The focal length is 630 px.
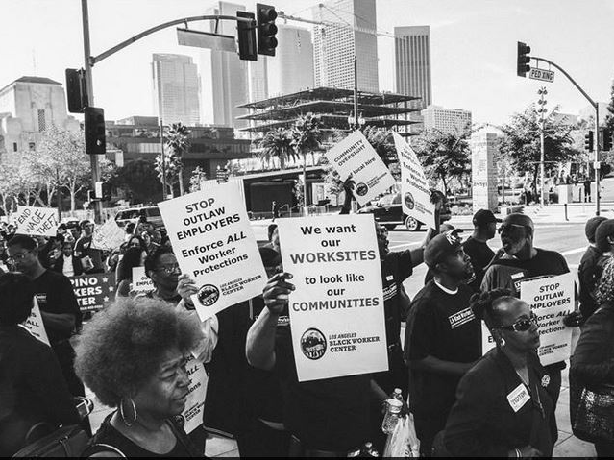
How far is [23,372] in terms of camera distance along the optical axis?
10.0 feet

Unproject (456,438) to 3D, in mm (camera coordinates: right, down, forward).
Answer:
(604, 840, 2523)

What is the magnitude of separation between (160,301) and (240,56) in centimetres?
1084

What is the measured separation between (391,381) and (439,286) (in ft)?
3.03

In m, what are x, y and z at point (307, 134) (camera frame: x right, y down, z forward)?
(0.11, -8.96, 59.61)

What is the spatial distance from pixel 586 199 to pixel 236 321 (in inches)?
1483

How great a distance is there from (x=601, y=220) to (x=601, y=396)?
250cm

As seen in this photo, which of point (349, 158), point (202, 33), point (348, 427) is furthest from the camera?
point (202, 33)

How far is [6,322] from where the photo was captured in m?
3.26

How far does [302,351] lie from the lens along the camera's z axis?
318 centimetres

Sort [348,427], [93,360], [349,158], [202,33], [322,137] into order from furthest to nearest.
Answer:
[322,137]
[202,33]
[349,158]
[348,427]
[93,360]

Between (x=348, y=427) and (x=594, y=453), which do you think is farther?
(x=594, y=453)

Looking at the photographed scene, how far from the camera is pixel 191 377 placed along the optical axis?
141 inches

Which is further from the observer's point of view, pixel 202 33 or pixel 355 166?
pixel 202 33

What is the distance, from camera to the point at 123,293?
17.6ft

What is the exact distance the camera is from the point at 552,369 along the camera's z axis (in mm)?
4128

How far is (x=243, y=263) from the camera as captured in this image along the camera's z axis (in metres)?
3.69

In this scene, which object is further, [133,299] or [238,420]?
[238,420]

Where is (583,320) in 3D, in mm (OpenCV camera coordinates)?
(2024, 661, 4541)

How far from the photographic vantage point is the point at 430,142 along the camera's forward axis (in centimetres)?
4413

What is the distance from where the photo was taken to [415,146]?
47.5 m

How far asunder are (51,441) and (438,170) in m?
42.4

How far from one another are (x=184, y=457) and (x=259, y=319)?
3.15 ft
